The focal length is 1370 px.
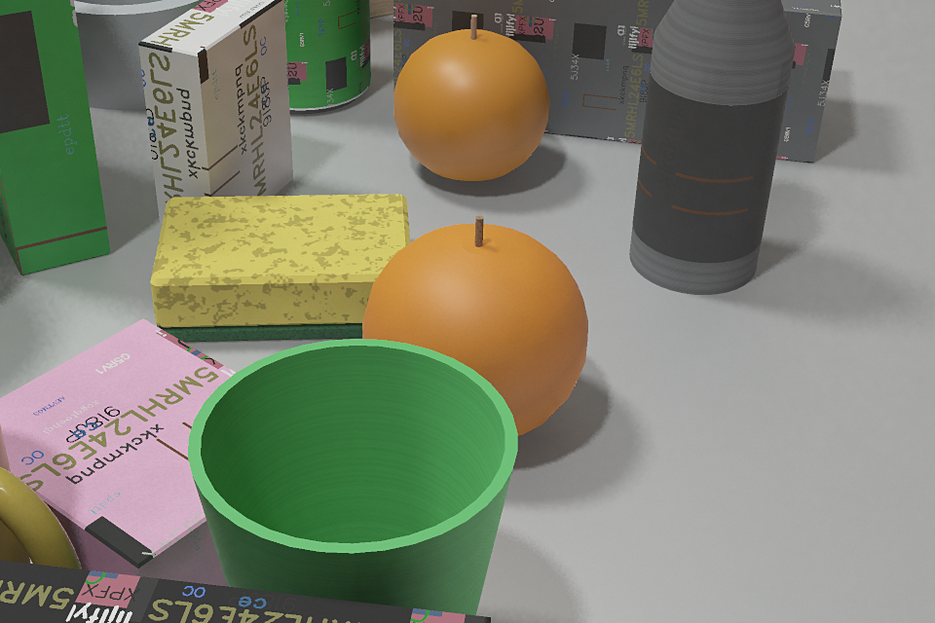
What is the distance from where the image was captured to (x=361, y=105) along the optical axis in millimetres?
661

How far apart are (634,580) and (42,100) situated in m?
0.274

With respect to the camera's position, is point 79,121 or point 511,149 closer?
point 79,121

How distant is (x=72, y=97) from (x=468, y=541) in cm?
27.3

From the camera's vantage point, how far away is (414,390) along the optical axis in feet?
1.195

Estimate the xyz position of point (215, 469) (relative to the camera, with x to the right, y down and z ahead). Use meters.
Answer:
(-0.062, 0.039, 0.339)

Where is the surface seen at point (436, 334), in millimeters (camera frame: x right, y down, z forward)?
(-9, 7, 417)

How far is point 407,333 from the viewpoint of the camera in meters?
0.422

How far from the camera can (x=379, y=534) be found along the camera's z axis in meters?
0.388

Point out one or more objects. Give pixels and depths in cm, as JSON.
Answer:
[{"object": "sponge", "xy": [273, 265], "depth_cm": 49.5}]

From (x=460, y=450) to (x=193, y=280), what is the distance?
6.48 inches

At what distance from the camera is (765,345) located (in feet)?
1.671

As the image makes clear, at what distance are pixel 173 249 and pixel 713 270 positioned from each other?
0.671ft

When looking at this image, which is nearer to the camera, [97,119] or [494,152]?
[494,152]

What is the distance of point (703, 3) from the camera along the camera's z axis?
0.480 m

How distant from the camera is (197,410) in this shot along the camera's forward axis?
0.420 metres

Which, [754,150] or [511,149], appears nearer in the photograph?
[754,150]

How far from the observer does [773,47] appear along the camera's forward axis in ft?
1.586
